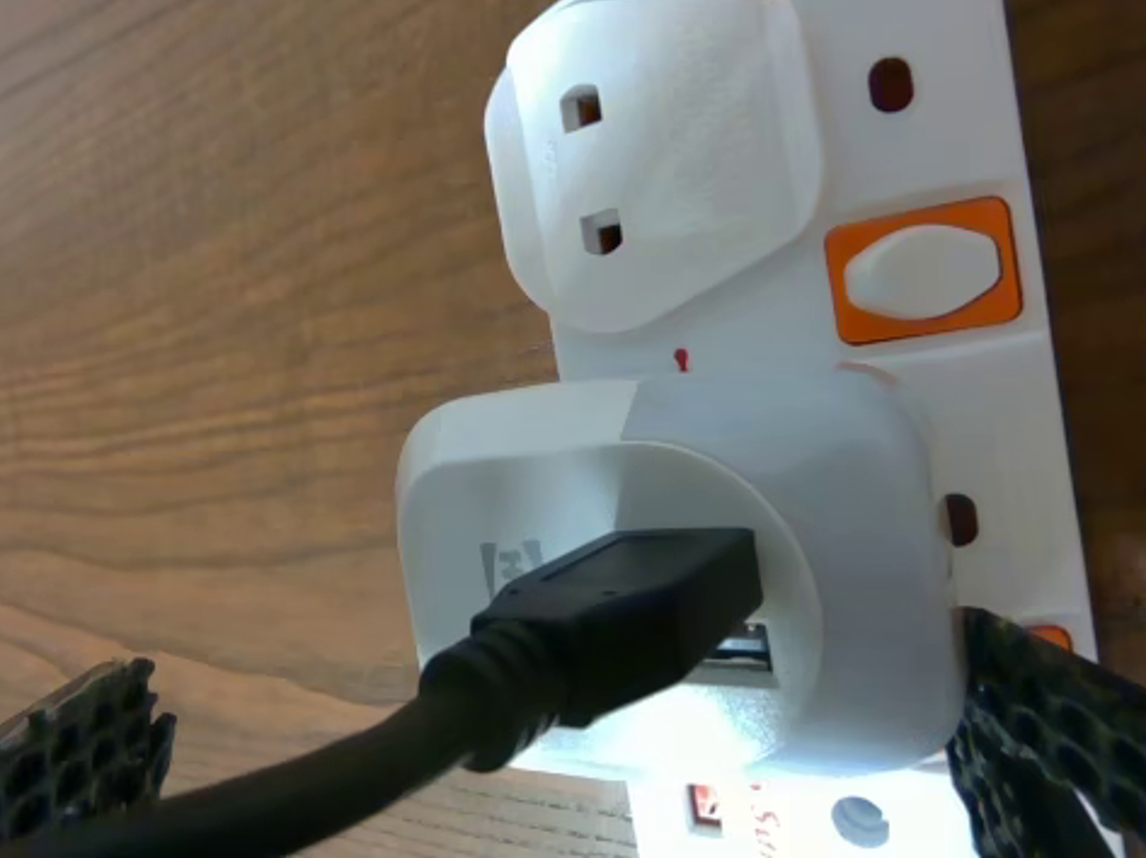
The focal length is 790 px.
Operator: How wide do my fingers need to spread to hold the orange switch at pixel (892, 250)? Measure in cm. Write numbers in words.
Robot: Two centimetres.
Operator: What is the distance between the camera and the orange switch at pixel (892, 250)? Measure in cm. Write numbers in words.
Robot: Ten centimetres.
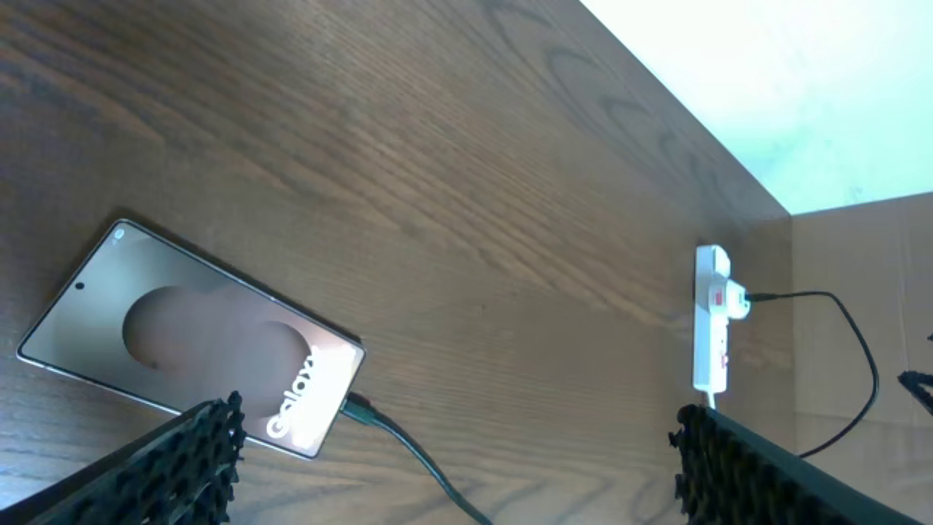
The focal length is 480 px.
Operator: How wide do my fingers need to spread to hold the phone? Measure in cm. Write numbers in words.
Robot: Eight centimetres.
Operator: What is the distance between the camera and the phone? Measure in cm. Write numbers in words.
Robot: Twenty-five centimetres.
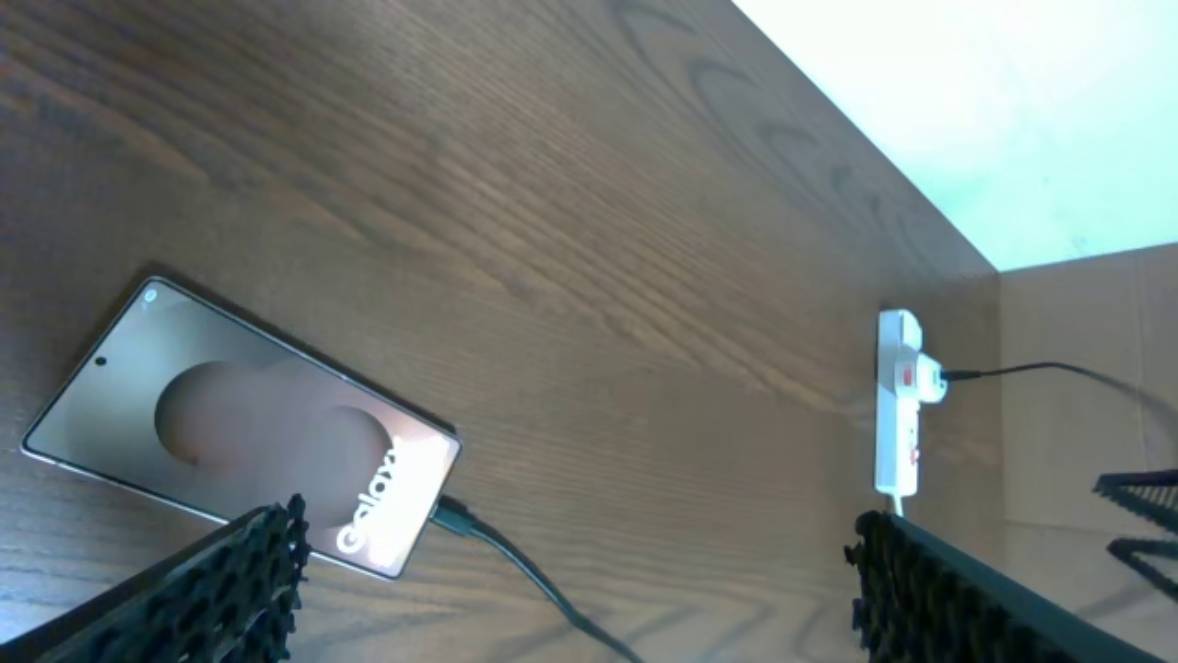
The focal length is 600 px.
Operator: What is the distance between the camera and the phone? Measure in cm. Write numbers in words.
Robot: Twenty-five centimetres.
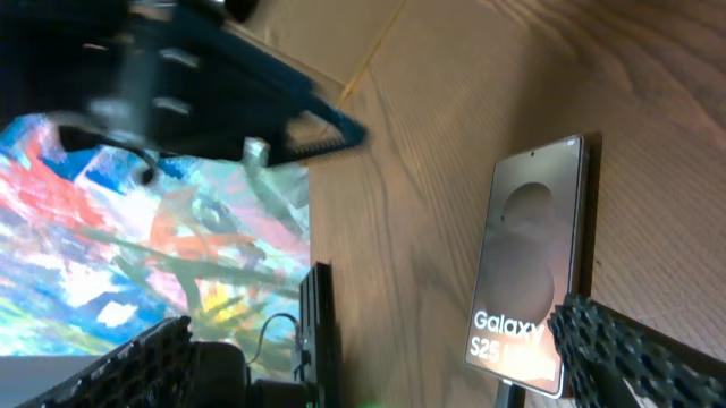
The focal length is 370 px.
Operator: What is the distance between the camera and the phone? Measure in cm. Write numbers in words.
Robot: Twenty-five centimetres.
